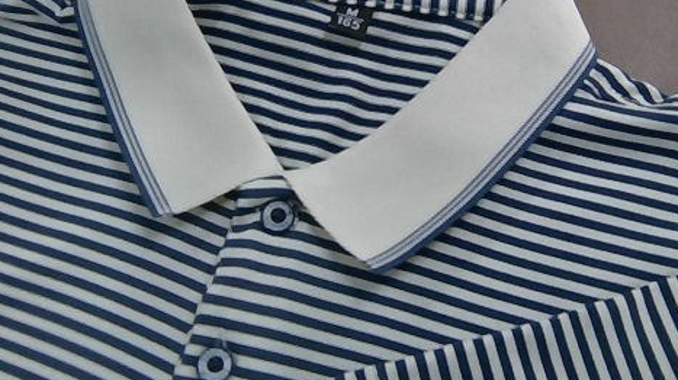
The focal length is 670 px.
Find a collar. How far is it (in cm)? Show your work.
Pixel: (386, 195)
Opposite edges: (94, 71), (548, 121)
Apparent size = √((548 − 94)² + (121 − 71)²) = 457 px
True size ≈ 16.2 cm
Depth = focal length × true size / apparent size = 670 × 16.2 / 457 = 23.8 cm
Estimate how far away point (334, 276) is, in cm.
22.0
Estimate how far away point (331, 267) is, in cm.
22.1
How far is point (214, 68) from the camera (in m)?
0.24
